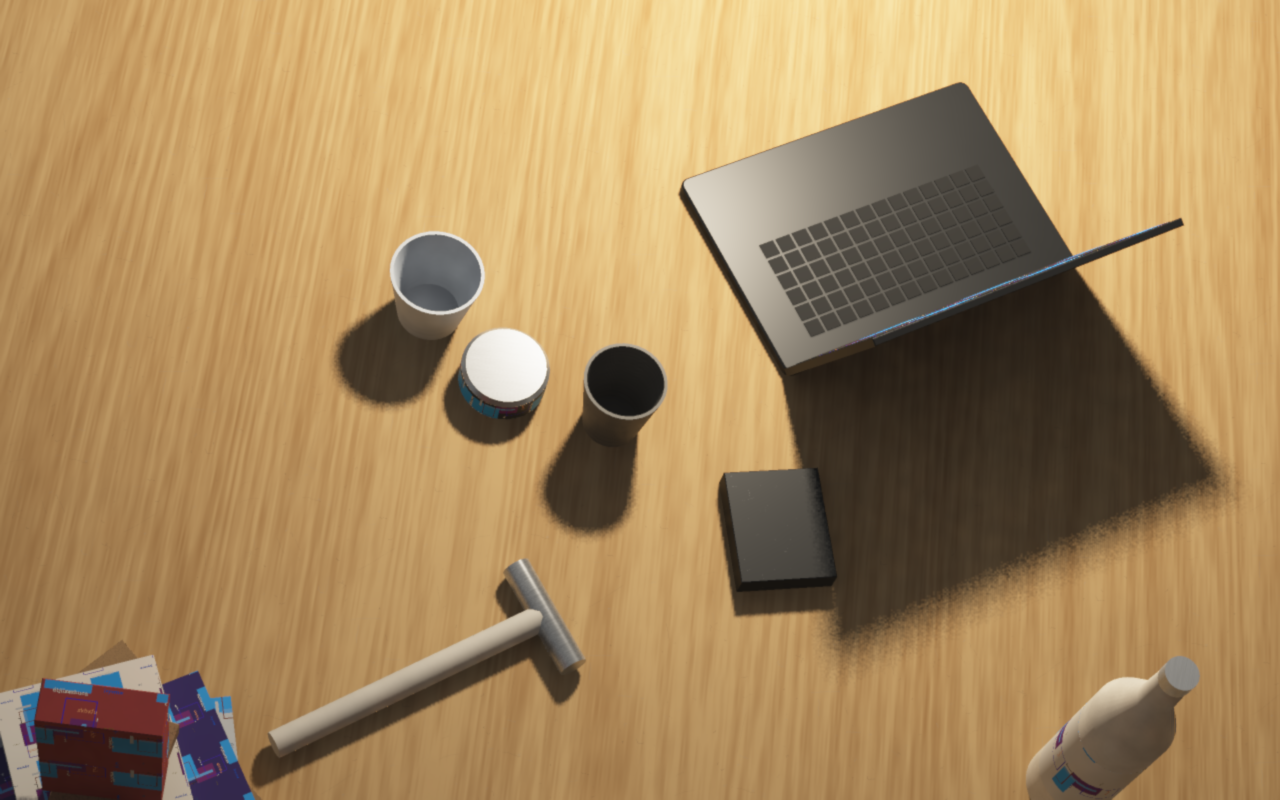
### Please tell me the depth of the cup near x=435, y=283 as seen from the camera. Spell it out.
Two hundred forty-six centimetres

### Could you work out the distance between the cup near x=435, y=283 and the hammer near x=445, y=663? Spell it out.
Forty centimetres

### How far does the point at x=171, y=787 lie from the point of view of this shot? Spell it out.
Two hundred ten centimetres

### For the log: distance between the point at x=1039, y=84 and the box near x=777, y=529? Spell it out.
Sixty-three centimetres

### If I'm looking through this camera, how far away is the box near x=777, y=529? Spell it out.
Two hundred thirty-eight centimetres

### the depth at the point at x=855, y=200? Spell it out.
Two hundred fifty-seven centimetres

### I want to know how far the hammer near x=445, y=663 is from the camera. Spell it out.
Two hundred twenty-six centimetres

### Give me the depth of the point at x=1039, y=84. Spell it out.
Two hundred sixty-nine centimetres

